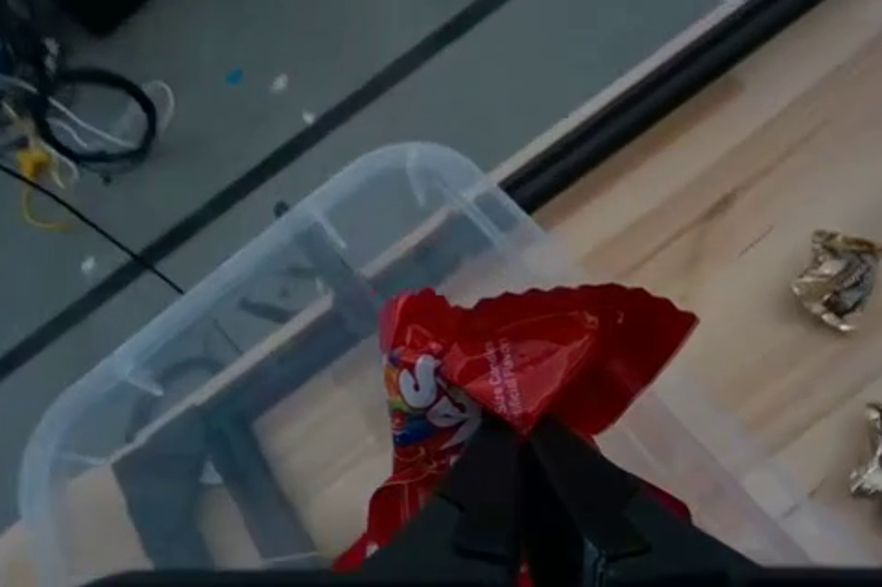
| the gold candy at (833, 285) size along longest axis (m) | 0.042 |
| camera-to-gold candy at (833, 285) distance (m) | 0.279 |
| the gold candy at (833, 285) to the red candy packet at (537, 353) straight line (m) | 0.241 |
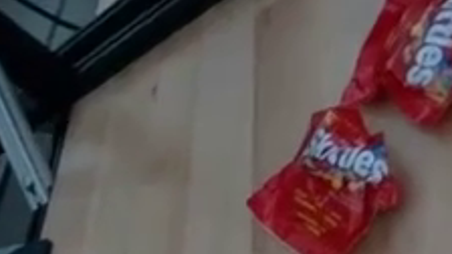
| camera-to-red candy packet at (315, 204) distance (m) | 0.288 |
